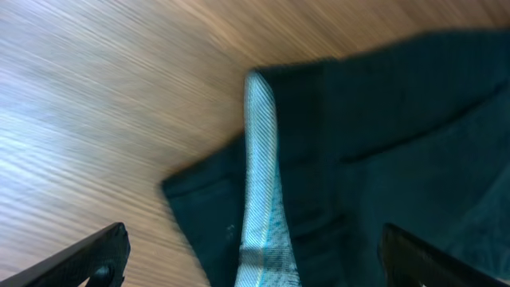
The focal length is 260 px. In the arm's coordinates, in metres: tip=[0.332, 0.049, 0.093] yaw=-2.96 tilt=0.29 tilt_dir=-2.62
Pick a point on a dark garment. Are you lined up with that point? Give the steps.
Dark garment: pixel (394, 112)
Going straight down, the gripper lands at: (215, 140)
Error right in the image ≈ 0.157 m
Error up in the image ≈ 0.013 m
Image right, in the arm's axes = (cos(yaw), sin(yaw)) = (cos(-2.96), sin(-2.96)) = (-0.984, -0.181)
Image up, in the arm's axes = (-sin(yaw), cos(yaw)) = (0.181, -0.984)
Move = error right × image right + error up × image up = 0.157 × (-0.984, -0.181) + 0.013 × (0.181, -0.984) = (-0.152, -0.041) m
Target = tip + move = (0.332, 0.049) + (-0.152, -0.041) = (0.180, 0.008) m
Length of the move = √((-0.152)² + (-0.041)²) = 0.157 m
Lined up (within 0.02 m)? 0.157 ≥ 0.02, so no
